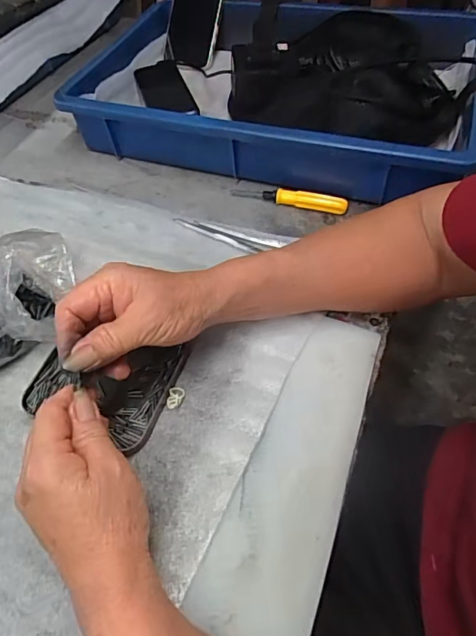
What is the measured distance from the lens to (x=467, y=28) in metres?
0.516

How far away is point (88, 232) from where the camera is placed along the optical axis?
43.7cm

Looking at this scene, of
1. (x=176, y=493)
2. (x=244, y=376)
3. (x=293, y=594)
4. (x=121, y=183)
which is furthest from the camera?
(x=121, y=183)

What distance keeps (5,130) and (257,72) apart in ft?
1.096

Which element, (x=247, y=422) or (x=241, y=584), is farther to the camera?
(x=247, y=422)

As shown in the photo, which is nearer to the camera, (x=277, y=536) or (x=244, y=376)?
(x=277, y=536)

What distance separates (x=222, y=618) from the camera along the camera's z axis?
27.5cm

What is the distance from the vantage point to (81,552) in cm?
23.8

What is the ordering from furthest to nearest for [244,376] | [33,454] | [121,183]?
[121,183] > [244,376] > [33,454]

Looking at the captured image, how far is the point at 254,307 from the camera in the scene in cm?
33.9

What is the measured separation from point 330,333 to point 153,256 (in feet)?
0.562

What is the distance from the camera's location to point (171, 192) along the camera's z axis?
19.31 inches

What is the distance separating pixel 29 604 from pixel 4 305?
0.611ft

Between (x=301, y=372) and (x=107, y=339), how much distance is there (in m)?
0.144

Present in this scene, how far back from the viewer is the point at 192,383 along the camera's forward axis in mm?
360

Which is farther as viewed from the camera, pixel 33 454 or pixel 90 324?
pixel 90 324

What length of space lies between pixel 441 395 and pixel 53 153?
91.1 centimetres

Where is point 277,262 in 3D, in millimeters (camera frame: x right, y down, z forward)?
(28, -41, 334)

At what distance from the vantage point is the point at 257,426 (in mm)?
329

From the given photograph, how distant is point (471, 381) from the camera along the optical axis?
3.527ft

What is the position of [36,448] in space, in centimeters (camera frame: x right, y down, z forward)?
(-10.7, 6.8, 25.0)

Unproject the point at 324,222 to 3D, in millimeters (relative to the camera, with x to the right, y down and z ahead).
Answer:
(84, -95, 460)

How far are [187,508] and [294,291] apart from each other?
159 millimetres
